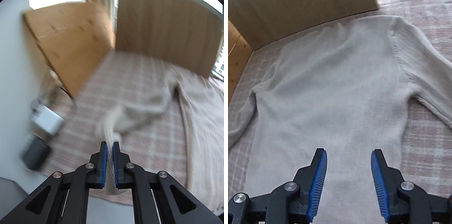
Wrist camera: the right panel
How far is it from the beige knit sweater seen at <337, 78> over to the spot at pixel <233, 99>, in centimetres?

Roughly 44.7 centimetres in a straight line.

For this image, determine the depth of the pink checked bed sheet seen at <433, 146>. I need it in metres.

I'd say 0.203 metres.

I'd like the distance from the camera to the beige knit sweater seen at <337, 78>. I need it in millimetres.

Approximately 330 millimetres.

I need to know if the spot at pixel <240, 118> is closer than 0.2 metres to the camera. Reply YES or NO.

NO

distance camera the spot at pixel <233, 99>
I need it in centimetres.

Maybe 55.2 centimetres.

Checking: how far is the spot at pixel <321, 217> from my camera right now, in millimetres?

235 millimetres from the camera.

